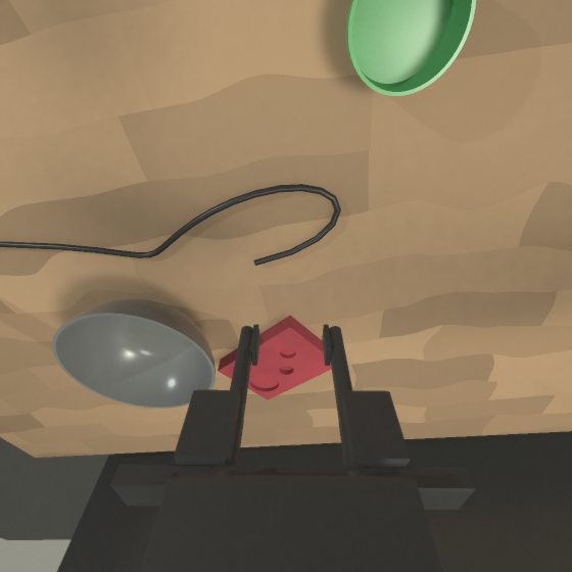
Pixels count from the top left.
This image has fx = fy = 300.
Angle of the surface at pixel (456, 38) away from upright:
4 degrees
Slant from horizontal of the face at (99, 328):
48 degrees
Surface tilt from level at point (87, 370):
70 degrees
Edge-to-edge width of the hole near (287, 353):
0.02 m
